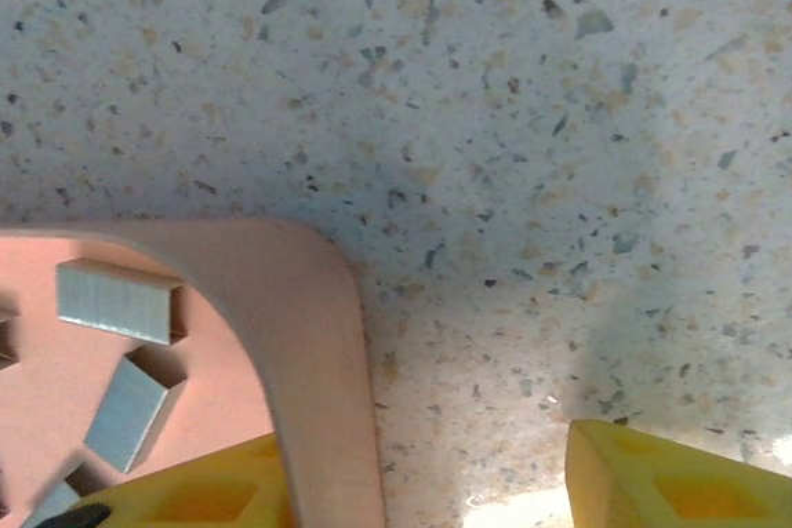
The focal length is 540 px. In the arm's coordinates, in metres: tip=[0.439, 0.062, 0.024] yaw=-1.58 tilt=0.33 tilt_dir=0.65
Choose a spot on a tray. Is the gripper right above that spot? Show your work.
Tray: pixel (319, 350)
Where the gripper would land: (464, 413)
Gap right in the image ≈ -0.016 m
Gap up in the image ≈ 0.022 m
Image right, in the arm's axes = (cos(yaw), sin(yaw)) = (cos(-1.58), sin(-1.58)) = (-0.009, -1.000)
Image up, in the arm's axes = (-sin(yaw), cos(yaw)) = (1.000, -0.009)
Move = gap right × image right + gap up × image up = -0.016 × (-0.009, -1.000) + 0.022 × (1.000, -0.009) = (0.022, 0.016) m
Goal = tip + move = (0.439, 0.062) + (0.022, 0.016) = (0.461, 0.078) m
Length of the move = √(0.022² + 0.016²) = 0.027 m
Lined up (within 0.02 m)? 0.027 ≥ 0.02, so no
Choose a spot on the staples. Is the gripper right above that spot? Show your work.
Staples: pixel (117, 301)
Where the gripper would land: (464, 413)
Gap right in the image ≈ -0.070 m
Gap up in the image ≈ 0.020 m
Image right, in the arm's axes = (cos(yaw), sin(yaw)) = (cos(-1.58), sin(-1.58)) = (-0.009, -1.000)
Image up, in the arm's axes = (-sin(yaw), cos(yaw)) = (1.000, -0.009)
Move = gap right × image right + gap up × image up = -0.070 × (-0.009, -1.000) + 0.020 × (1.000, -0.009) = (0.021, 0.070) m
Goal = tip + move = (0.439, 0.062) + (0.021, 0.070) = (0.460, 0.132) m
Length of the move = √(0.021² + 0.070²) = 0.073 m
Lined up (within 0.02 m)? 0.073 ≥ 0.02, so no
